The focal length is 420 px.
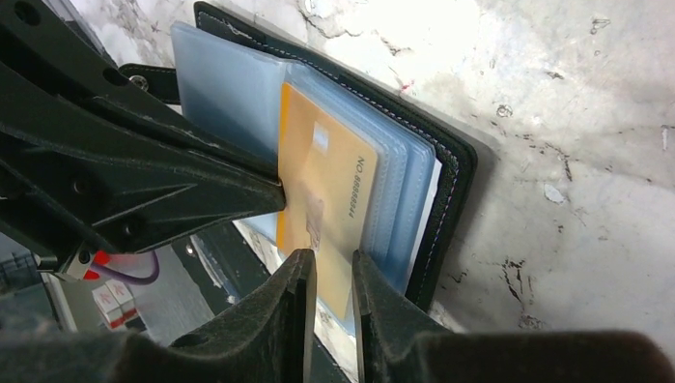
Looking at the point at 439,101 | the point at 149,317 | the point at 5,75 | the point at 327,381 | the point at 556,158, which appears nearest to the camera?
the point at 556,158

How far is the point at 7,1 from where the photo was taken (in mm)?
145

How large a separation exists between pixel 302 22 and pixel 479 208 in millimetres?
92

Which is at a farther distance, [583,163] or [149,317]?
[149,317]

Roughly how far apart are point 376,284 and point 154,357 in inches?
2.89

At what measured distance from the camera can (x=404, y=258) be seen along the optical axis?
13.5 cm

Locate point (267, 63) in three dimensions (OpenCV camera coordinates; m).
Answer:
(-0.026, -0.048, 0.158)

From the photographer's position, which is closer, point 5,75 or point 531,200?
point 531,200

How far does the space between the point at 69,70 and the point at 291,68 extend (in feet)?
0.267

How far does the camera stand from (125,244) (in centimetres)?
18.4

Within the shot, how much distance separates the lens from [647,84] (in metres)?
0.079

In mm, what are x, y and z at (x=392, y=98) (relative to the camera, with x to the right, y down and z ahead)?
(17, -29, 130)

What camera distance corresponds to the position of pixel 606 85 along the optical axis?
0.276ft

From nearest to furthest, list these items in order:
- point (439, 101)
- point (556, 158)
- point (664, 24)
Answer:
point (664, 24), point (556, 158), point (439, 101)

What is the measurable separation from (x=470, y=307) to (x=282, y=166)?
0.090 meters

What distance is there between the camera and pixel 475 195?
0.384 feet

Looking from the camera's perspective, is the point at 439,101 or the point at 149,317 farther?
the point at 149,317

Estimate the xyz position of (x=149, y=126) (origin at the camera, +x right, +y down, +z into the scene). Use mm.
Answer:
(-73, -25, 164)

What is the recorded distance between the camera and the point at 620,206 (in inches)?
3.48

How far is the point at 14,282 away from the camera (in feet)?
6.640

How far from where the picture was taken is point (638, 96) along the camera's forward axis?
0.080 metres

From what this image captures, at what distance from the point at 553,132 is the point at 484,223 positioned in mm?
33
